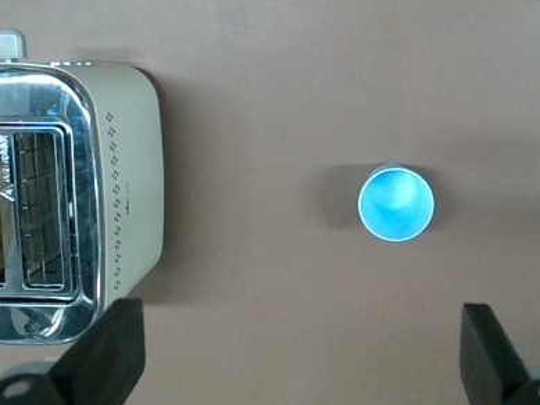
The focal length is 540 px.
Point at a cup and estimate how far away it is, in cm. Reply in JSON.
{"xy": [396, 200], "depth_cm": 61.9}
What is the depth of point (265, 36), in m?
0.616
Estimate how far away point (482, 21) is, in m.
0.607
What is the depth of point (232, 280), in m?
0.654
